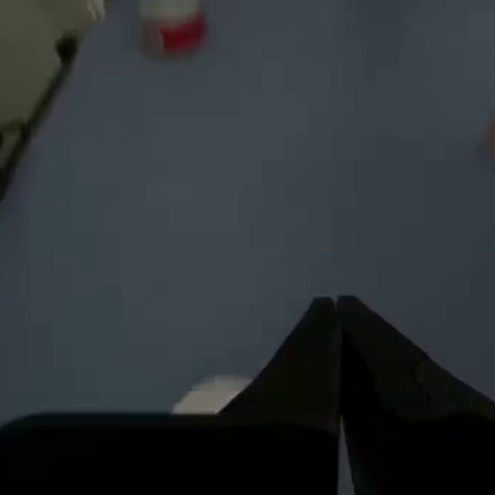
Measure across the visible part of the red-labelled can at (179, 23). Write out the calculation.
Physical span ≈ 7.8 cm
Endpoints: (142, 23), (205, 23)
Span in pixels = 205 - 142 = 63 px
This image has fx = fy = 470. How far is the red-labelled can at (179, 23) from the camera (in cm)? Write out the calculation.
Distance from the camera = focal length · physical span / span in pixels = 470 · 7.8 / 63 = 58.2 cm
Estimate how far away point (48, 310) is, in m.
0.40
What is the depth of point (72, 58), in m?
0.60
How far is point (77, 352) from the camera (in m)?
0.37
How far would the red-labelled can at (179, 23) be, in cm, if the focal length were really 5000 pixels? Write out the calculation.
Distance from the camera = focal length · physical span / span in pixels = 5000 · 7.8 / 63 = 619.0 cm
